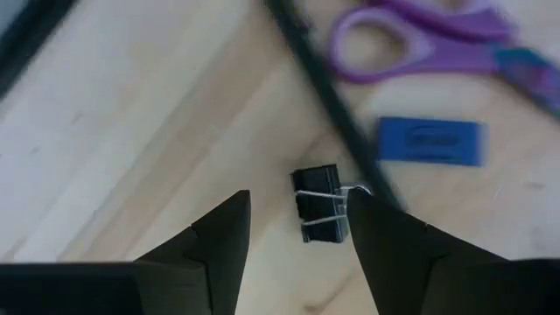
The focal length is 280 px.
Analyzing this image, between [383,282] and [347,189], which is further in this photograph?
[347,189]

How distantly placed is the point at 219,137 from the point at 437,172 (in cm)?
10.2

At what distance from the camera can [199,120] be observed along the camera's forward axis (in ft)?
0.440

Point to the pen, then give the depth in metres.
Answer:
(327, 104), 0.130 metres

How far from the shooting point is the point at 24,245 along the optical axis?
0.138 metres

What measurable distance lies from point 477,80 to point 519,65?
0.054ft

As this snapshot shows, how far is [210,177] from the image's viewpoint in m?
0.134

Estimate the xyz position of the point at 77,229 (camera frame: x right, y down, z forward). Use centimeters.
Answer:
(-9.7, 3.4, 13.7)

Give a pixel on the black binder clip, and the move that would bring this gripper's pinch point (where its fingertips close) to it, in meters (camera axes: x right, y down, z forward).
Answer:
(318, 203), offset (0.007, 0.001, 0.018)

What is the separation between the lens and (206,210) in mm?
134

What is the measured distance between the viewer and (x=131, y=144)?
135mm

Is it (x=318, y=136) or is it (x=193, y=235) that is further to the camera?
(x=318, y=136)

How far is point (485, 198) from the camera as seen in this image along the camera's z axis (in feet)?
0.426

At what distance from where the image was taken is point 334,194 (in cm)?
12.7

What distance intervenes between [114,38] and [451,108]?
6.36 inches

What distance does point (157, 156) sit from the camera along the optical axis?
0.443 ft

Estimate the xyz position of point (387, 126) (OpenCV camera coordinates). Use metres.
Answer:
(0.048, -0.014, 0.125)

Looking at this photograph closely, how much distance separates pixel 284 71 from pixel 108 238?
0.115 meters
